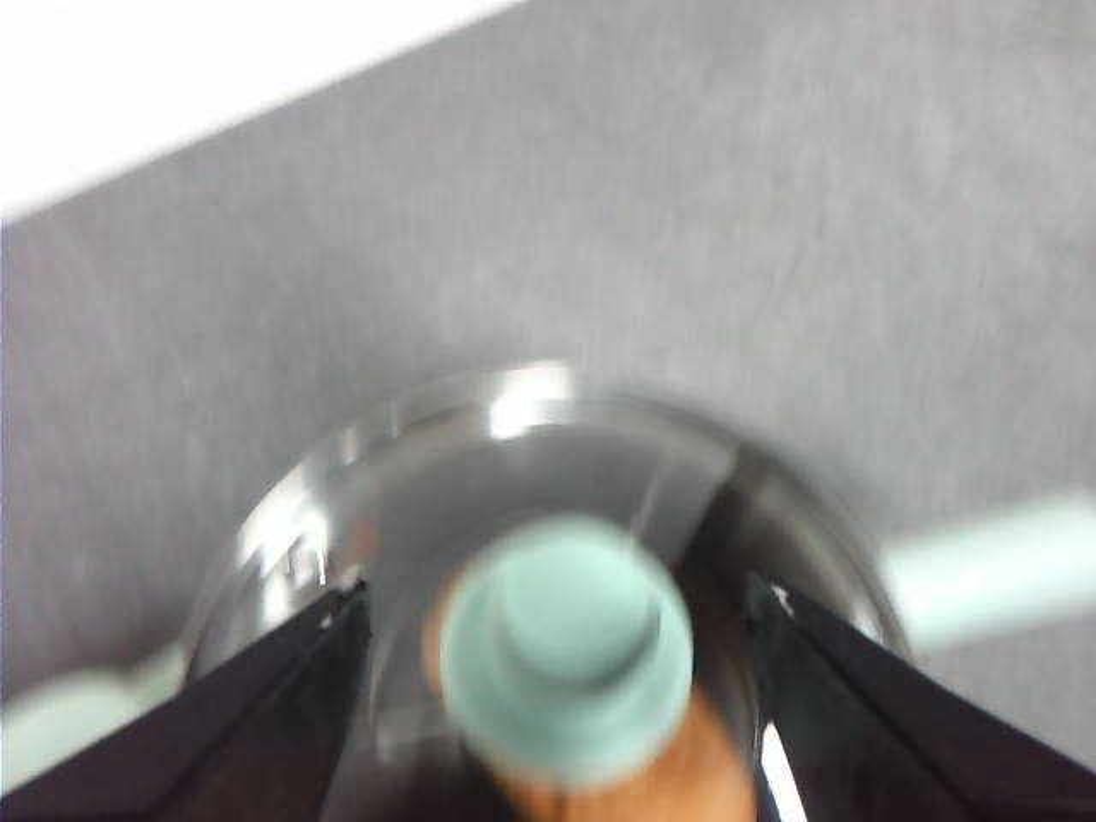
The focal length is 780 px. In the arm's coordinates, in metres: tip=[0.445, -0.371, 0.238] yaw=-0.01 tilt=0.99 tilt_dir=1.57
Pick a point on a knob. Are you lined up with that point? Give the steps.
Knob: pixel (565, 648)
Spot straight below the gripper: (568, 627)
Error right in the picture ≈ 0.000 m
Error up in the picture ≈ -0.003 m
Picture right, in the arm's axes = (cos(yaw), sin(yaw)) = (cos(-0.01), sin(-0.01)) = (1.000, -0.010)
Picture up, in the arm's axes = (-sin(yaw), cos(yaw)) = (0.010, 1.000)
Move = error right × picture right + error up × picture up = 0.000 × (1.000, -0.010) + (-0.003) × (0.010, 1.000) = (0.000, -0.003) m
New position = tip + move = (0.445, -0.371) + (0.000, -0.003) = (0.445, -0.374) m
Length of the move = √(0.000² + (-0.003)²) = 0.003 m
Lined up (within 0.02 m)? 0.003 < 0.02, so yes
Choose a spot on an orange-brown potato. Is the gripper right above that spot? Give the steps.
Orange-brown potato: pixel (660, 776)
Spot straight below the gripper: (568, 627)
Error right in the picture ≈ 0.019 m
Error up in the picture ≈ -0.012 m
Picture right, in the arm's axes = (cos(yaw), sin(yaw)) = (cos(-0.01), sin(-0.01)) = (1.000, -0.010)
Picture up, in the arm's axes = (-sin(yaw), cos(yaw)) = (0.010, 1.000)
Move = error right × picture right + error up × picture up = 0.019 × (1.000, -0.010) + (-0.012) × (0.010, 1.000) = (0.019, -0.012) m
New position = tip + move = (0.445, -0.371) + (0.019, -0.012) = (0.464, -0.383) m
Length of the move = √(0.019² + (-0.012)²) = 0.022 m
Lined up (within 0.02 m)? 0.022 ≥ 0.02, so no
